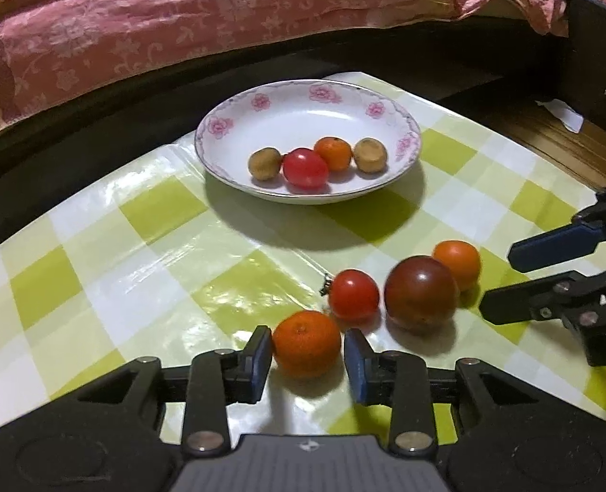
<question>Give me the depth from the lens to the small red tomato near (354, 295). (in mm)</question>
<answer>Around 187 millimeters.</answer>
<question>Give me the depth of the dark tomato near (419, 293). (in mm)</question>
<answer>Around 171 millimeters.</answer>
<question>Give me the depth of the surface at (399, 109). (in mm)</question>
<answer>Around 297 millimeters.</answer>
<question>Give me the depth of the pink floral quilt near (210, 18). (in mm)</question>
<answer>Around 289 millimeters.</answer>
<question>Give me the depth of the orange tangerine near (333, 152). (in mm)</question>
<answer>Around 263 millimeters.</answer>
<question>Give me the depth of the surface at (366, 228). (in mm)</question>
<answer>Around 248 millimeters.</answer>
